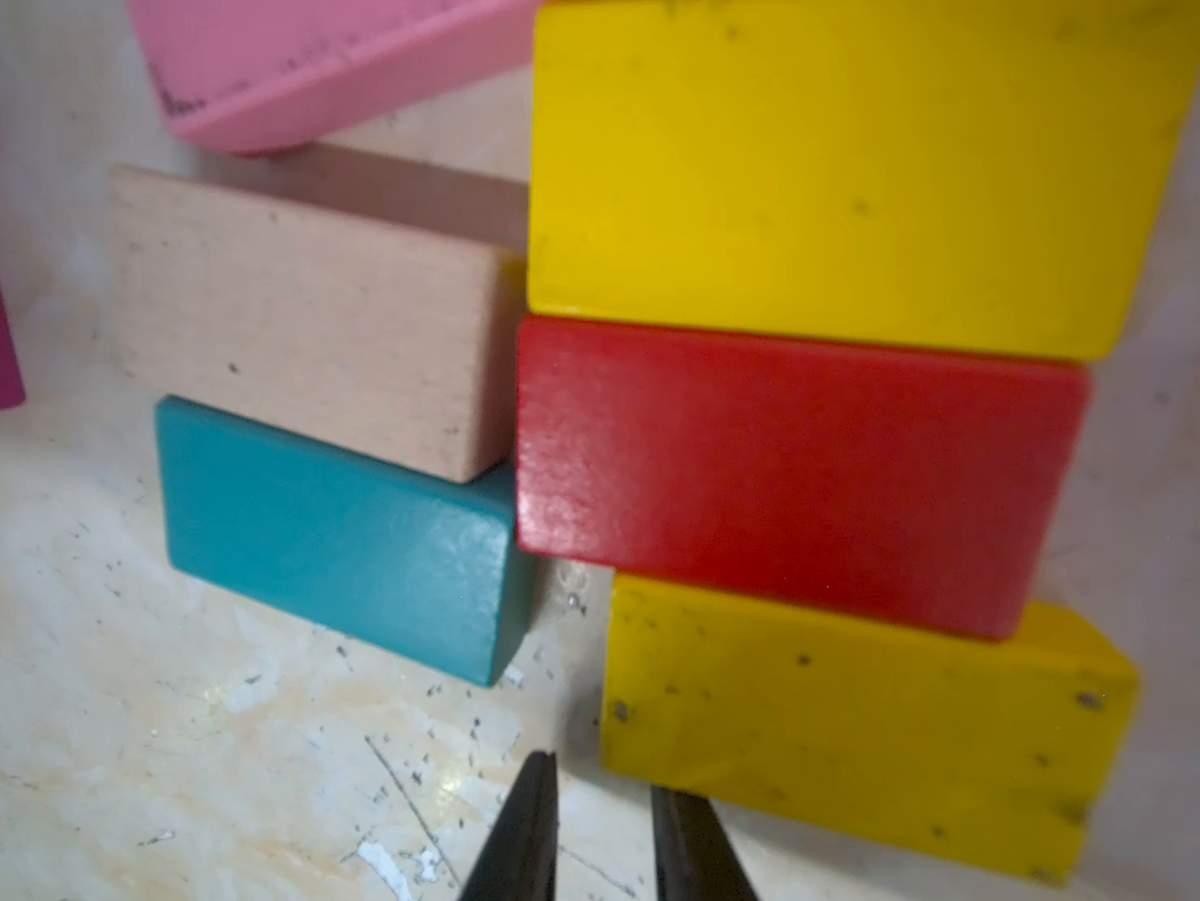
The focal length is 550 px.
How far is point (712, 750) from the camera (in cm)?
7.5
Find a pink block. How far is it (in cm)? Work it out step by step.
Pixel: (268, 72)
Opposite edges: (151, 76), (487, 76)
Apparent span = 487 - 151 = 336 px
Physical span ~ 4.3 cm
Distance = focal length * physical span / apparent span = 550 * 4.3 / 336 = 7.0 cm
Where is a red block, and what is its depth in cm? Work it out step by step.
Pixel: (846, 478)
Opposite edges: (783, 600), (806, 341)
Apparent span = sqrt((806 - 783)**2 + (600 - 341)**2) = 260 px
Physical span ~ 2.9 cm
Distance = focal length * physical span / apparent span = 550 * 2.9 / 260 = 6.1 cm
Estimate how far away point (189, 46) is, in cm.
6.9
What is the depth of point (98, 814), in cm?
14.7
